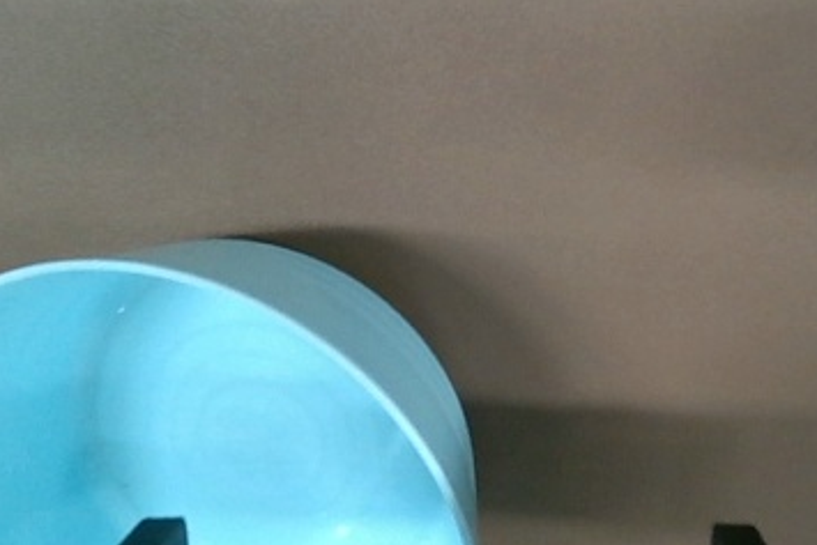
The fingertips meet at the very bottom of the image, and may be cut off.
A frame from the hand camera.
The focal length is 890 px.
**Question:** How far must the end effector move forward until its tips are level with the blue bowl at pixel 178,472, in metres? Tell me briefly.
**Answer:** Around 0.042 meters forward.

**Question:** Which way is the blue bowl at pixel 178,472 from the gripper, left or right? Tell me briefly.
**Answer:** Left, as far as I can tell.

